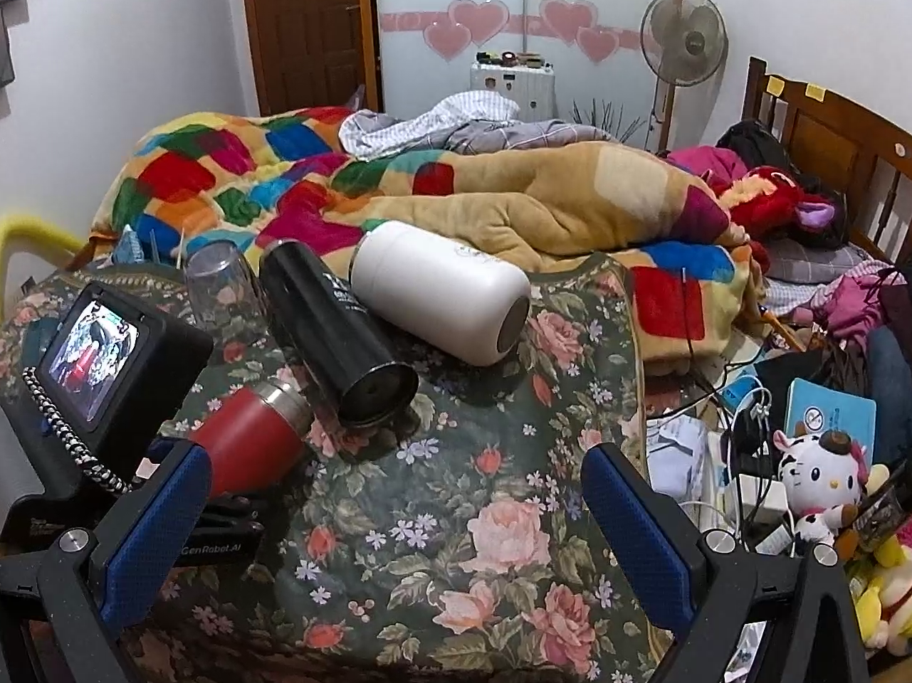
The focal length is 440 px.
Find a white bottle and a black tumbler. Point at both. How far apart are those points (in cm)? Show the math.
White bottle: at (459, 299), depth: about 31.0 cm
Black tumbler: at (336, 337), depth: about 30.6 cm
Difference in the image plane: about 9.1 cm
Depth difference = 31.0 - 30.6 = 0.4 cm
Total distance = sqrt(difference in the image plane^2 + depth difference^2) = sqrt(9.1^2 + 0.4^2) = 9.1 cm
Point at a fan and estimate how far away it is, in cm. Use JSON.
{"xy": [680, 32], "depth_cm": 110.3}
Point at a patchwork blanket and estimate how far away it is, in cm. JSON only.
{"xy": [249, 183], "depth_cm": 90.3}
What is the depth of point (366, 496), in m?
0.276
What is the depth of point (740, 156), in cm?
91.3
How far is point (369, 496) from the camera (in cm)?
27.6
